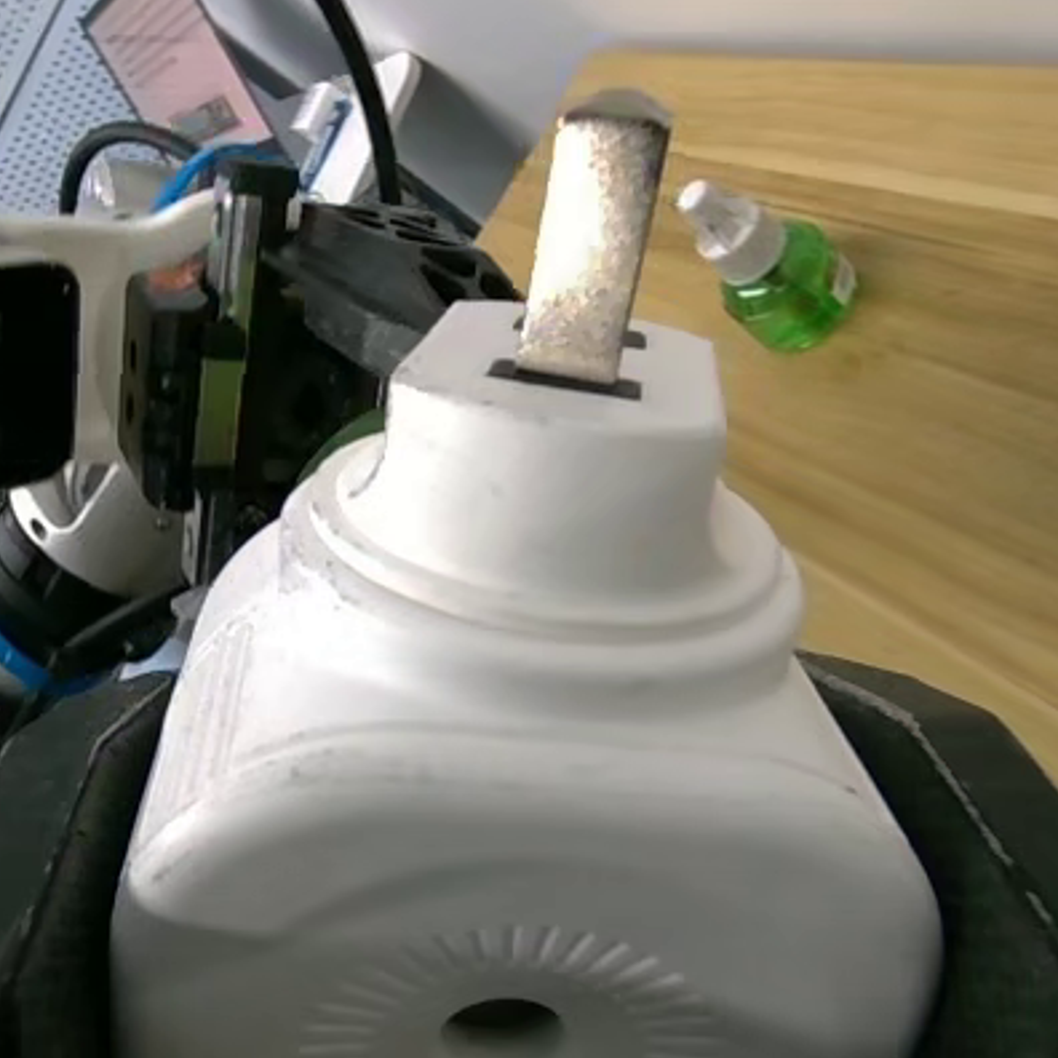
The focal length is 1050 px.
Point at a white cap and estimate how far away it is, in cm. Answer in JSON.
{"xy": [730, 225], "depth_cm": 38.2}
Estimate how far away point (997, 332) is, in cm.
35.7
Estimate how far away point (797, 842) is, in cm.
6.2
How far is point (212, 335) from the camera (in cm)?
17.1
